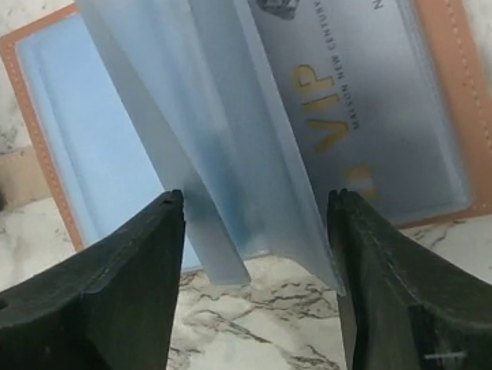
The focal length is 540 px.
Horizontal alignment with the pale credit card requires moving which way, left or right?
1) right
2) left
1
What is the projected distance from the fingertips to the pale credit card along the approach direction?
1) 53 mm
2) 28 mm
3) 8 mm
4) 15 mm
2
how far forward along the tool axis is the wallet relative to the finger tips
1) 39 mm
2) 19 mm
3) 27 mm
4) 56 mm
1
